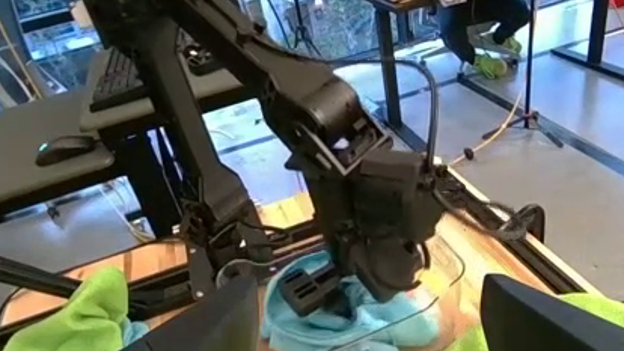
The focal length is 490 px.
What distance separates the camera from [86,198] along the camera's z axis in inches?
114.25

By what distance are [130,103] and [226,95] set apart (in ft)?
0.653

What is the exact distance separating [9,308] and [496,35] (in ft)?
11.032

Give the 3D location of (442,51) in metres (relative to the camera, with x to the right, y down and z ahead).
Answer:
(0.994, -0.934, 3.748)

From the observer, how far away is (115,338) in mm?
612

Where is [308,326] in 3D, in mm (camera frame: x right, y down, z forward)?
(-4, 159, 505)

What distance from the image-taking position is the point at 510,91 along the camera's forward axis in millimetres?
3080

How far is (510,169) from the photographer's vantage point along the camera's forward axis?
2382 millimetres

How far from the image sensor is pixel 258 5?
3.547m

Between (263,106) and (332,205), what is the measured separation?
0.363 ft

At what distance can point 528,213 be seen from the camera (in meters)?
0.668

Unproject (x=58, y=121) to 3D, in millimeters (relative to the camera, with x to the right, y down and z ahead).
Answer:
(-652, -138, 1289)

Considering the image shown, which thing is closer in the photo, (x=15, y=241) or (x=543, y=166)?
(x=543, y=166)

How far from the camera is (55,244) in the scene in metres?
2.527

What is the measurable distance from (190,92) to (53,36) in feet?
10.713

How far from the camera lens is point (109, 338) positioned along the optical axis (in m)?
0.610

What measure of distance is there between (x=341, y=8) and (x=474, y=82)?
3.700ft

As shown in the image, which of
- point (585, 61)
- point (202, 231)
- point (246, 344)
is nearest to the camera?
point (246, 344)

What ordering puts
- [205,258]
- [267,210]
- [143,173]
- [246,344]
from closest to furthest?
[246,344], [205,258], [267,210], [143,173]

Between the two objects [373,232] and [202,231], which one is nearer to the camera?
[373,232]

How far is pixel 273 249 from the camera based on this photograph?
726mm

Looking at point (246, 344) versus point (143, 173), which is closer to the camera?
point (246, 344)

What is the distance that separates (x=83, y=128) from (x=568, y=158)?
2181 mm
